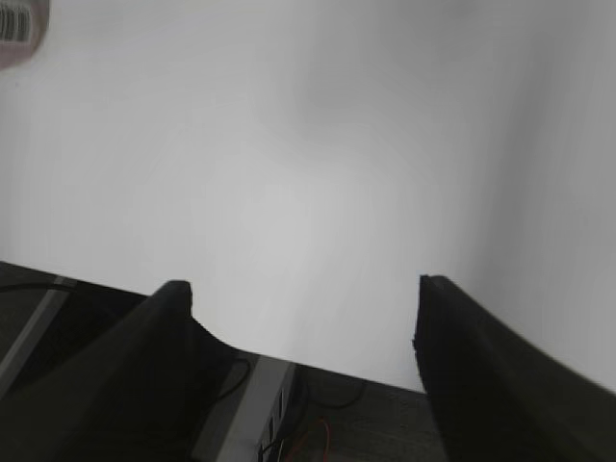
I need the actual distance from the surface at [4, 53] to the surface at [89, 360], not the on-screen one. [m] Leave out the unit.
0.254
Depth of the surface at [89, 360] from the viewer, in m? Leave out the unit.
0.081
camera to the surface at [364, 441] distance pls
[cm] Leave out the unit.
101.4
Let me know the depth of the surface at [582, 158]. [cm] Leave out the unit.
24.6
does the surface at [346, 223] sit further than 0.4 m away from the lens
no
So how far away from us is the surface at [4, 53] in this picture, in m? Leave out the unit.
0.265
